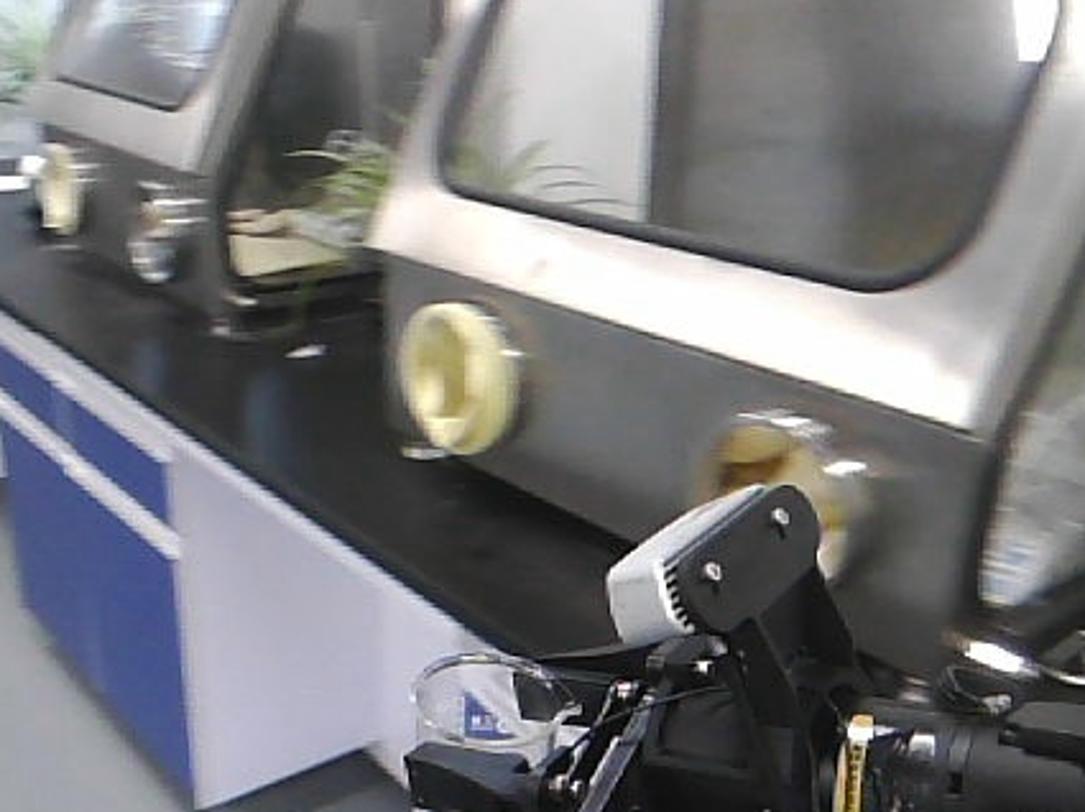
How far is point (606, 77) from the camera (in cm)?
182.6
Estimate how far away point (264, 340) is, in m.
1.862
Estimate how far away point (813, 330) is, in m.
0.935
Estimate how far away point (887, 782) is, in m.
0.347
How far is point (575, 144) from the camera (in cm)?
190.7
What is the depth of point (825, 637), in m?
0.390
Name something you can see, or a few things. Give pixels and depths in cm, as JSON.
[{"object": "clear glass beaker", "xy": [534, 700], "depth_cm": 48.3}, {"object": "blue white lab bench", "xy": [248, 527], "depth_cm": 181.8}]
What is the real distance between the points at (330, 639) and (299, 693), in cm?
9.8
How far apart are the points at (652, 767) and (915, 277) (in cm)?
63.6
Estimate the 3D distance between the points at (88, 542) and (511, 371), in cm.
98.3
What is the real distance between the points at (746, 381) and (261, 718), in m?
1.156
